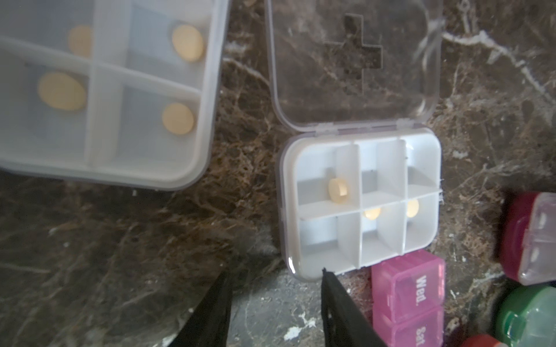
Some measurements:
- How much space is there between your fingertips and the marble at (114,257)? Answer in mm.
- Approximately 71 mm.
